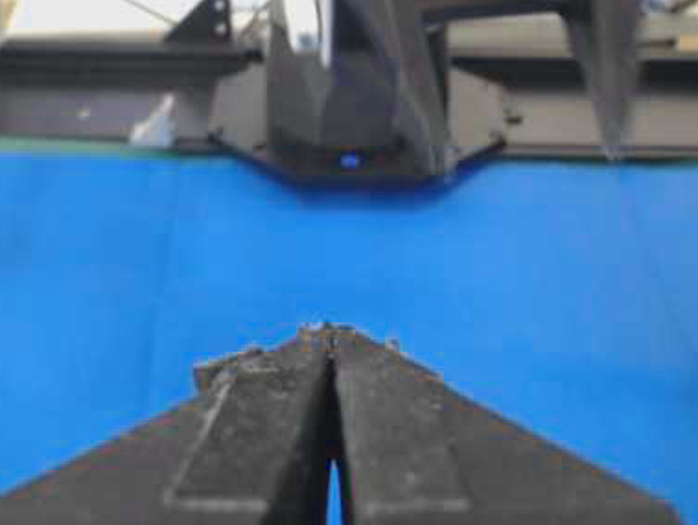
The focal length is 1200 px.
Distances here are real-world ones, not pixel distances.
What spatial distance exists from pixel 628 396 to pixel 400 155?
10.18 inches

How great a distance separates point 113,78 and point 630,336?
47.5 cm

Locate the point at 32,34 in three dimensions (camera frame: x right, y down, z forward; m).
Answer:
(-0.288, -0.207, 1.096)

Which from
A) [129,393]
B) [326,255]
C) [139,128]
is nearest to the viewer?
[129,393]

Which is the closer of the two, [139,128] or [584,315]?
[584,315]

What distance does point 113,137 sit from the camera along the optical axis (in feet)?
2.794

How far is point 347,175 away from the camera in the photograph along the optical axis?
2.546 feet

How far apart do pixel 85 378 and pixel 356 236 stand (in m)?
0.203

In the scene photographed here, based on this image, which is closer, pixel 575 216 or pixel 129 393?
pixel 129 393

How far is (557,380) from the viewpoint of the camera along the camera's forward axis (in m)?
0.619

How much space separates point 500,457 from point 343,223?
65.7cm

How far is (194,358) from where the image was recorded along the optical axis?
2.055ft

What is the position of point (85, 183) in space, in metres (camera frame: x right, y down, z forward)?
(-0.172, -0.052, 0.783)

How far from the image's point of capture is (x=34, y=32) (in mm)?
1099

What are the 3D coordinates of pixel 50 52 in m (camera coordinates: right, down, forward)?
(-0.235, -0.165, 0.949)

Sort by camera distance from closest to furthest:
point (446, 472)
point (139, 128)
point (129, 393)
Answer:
point (446, 472) < point (129, 393) < point (139, 128)

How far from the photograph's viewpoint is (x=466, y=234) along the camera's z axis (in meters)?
0.742

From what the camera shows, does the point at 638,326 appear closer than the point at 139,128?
Yes

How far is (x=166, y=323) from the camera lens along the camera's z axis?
652mm

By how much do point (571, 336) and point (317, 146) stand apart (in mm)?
236

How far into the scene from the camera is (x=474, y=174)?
31.86 inches

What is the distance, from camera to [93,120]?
2.858 ft

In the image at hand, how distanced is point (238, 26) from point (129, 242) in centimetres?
37.9
